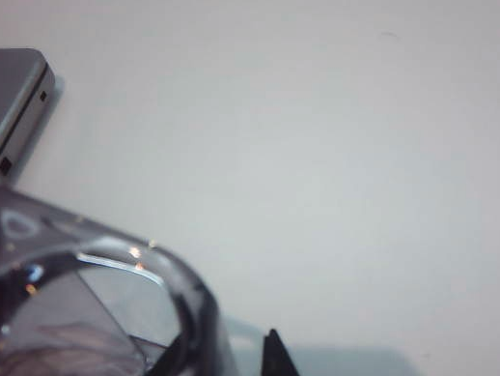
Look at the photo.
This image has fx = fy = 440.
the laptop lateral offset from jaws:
117 mm to the left
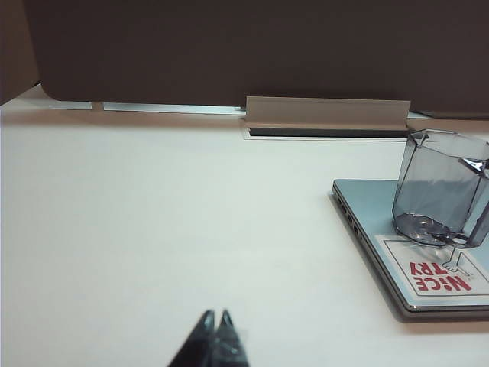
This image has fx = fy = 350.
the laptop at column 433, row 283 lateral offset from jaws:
174 mm to the right
